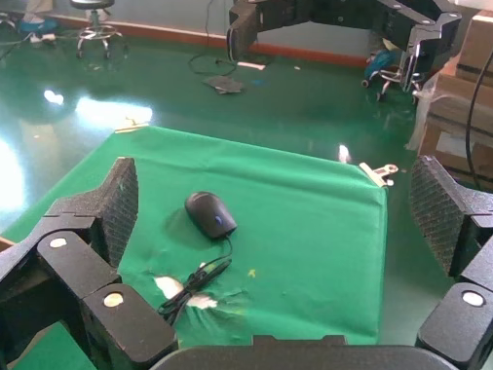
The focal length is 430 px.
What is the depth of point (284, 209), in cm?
73.1
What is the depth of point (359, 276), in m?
0.62
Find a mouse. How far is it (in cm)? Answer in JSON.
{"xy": [208, 214], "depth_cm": 67.5}
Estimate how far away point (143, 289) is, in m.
0.59
